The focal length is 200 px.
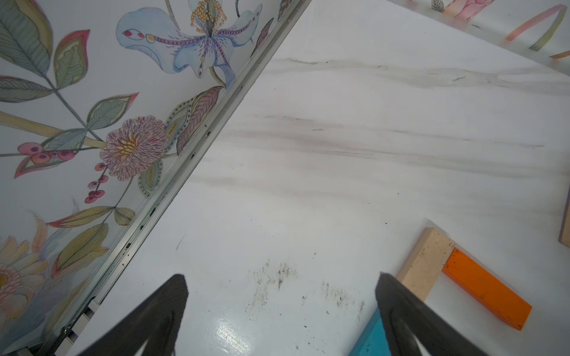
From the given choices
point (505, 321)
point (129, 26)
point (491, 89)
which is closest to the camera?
point (129, 26)

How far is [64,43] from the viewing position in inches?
6.44

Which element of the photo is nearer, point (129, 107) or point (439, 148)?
point (129, 107)

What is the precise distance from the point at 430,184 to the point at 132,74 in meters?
0.382

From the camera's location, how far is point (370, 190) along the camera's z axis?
0.869 ft

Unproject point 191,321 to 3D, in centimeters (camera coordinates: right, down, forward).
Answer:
(-10.8, 16.5, 23.7)

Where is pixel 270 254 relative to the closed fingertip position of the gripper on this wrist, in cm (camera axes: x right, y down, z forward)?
(-1.5, 4.5, 15.6)

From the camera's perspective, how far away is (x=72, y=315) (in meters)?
0.268

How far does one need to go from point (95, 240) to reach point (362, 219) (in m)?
0.366

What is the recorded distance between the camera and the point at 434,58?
1.013ft

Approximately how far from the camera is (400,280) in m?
0.228

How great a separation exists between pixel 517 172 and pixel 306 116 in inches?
11.26

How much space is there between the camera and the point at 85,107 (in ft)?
0.648

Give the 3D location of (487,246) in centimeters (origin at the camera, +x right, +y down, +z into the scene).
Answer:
(25.0, 8.3, 24.3)

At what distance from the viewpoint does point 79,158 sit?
0.215 m

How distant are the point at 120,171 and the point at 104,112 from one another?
0.262ft

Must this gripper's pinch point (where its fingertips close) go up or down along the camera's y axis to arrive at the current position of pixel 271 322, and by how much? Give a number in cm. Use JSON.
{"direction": "down", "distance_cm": 11.3}

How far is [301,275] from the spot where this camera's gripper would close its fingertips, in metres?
0.165

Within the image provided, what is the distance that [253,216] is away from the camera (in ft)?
0.867

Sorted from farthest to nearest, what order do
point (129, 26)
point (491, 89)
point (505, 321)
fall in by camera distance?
point (491, 89), point (505, 321), point (129, 26)

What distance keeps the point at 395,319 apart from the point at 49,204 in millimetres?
323

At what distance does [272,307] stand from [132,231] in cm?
23.9

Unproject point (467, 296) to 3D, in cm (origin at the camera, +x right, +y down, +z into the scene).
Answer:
(21.6, 13.4, 23.2)

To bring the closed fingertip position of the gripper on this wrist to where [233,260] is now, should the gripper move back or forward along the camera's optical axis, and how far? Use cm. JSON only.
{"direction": "forward", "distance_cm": 15.7}

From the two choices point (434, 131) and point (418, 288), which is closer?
point (418, 288)

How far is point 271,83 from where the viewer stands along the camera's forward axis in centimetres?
31.1

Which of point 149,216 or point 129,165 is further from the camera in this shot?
point 149,216
